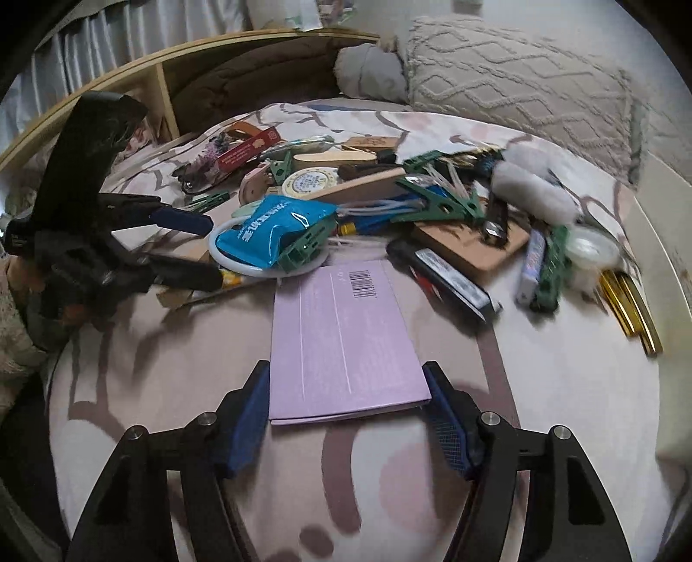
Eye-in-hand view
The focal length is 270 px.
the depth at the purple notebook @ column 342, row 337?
About 12 centimeters.
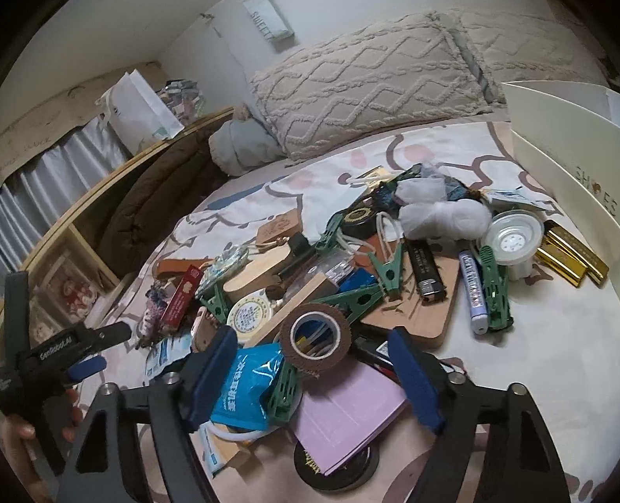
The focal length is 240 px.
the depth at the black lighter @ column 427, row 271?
About 16 centimeters.
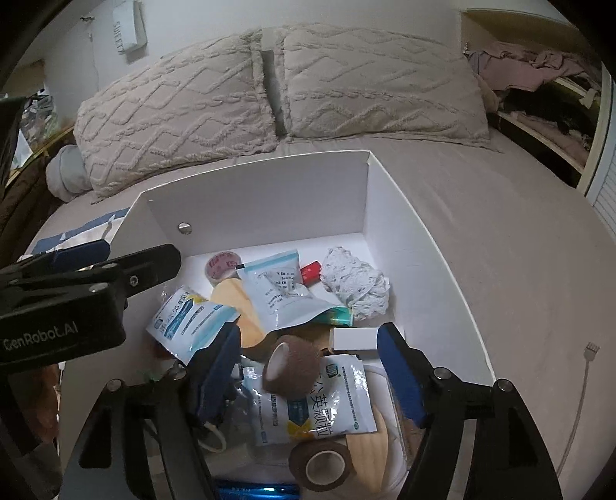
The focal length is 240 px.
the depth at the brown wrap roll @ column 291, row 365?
About 14 centimeters.
